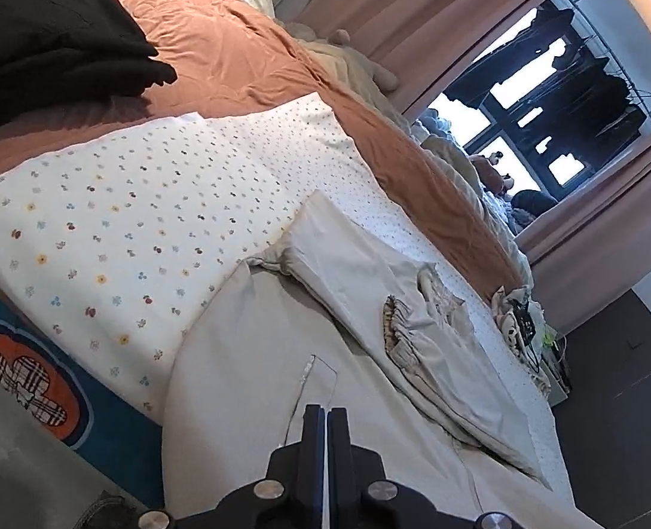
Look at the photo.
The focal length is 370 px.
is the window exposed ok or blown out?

Blown out, the panes are mostly pure white.

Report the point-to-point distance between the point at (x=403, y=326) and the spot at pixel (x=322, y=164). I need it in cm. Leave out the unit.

47.7

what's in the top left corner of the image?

A pile of folded black fabric, probably clothing.

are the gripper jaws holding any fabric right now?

No, the jaws are closed together with no fabric visible between them.

